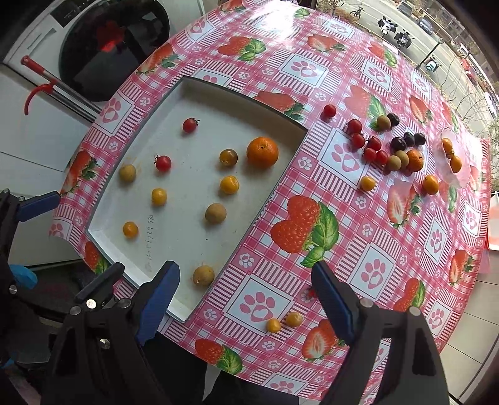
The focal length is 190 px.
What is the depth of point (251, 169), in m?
0.24
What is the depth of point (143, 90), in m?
0.25
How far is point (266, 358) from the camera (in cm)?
22.6
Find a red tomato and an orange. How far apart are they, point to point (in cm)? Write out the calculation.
Red tomato: pixel (163, 162), depth ≈ 23.5 cm
Orange: pixel (262, 151), depth ≈ 21.4 cm
Gap in the image plane ≈ 12.8 cm
Depth gap = 23.5 - 21.4 = 2.1 cm
Total distance = √(gap in the image plane² + depth gap²) = √(12.8² + 2.1²) = 13.0 cm
